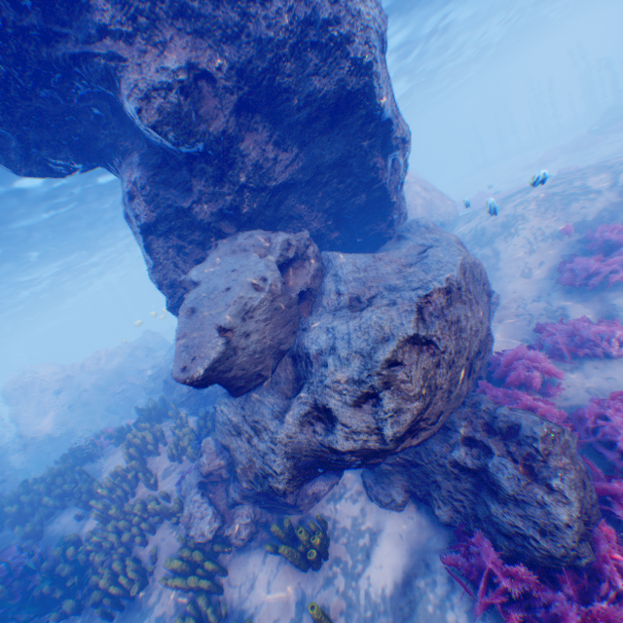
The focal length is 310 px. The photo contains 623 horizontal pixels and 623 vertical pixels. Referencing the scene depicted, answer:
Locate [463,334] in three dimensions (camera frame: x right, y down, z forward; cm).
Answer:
(239, 36, 489)

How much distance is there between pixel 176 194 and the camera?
240 inches

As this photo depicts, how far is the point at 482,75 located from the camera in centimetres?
5069

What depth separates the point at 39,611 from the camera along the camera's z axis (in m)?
6.01

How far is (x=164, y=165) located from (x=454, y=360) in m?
6.08

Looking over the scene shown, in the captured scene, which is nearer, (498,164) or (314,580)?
(314,580)

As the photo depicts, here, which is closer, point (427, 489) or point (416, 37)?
point (427, 489)

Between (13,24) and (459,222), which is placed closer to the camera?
(13,24)

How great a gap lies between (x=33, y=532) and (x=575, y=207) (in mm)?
17731

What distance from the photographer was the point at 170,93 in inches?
183

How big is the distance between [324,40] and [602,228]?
8.99 m

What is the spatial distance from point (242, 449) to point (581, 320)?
25.6ft

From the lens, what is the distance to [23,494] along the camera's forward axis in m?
8.88

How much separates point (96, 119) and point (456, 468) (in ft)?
28.1

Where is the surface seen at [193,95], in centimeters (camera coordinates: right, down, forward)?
(-183, -334, 482)

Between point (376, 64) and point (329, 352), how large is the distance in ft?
16.2

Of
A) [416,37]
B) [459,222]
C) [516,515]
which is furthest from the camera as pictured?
[416,37]

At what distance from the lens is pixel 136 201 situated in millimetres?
6207

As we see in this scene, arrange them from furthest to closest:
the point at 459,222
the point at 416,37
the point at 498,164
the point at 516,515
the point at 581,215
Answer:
the point at 498,164 > the point at 416,37 > the point at 459,222 > the point at 581,215 > the point at 516,515

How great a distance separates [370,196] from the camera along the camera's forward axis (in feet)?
24.2

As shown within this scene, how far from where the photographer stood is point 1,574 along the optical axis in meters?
6.29

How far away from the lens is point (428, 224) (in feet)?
26.3

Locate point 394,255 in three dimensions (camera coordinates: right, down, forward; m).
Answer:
(1.89, -1.27, 7.09)
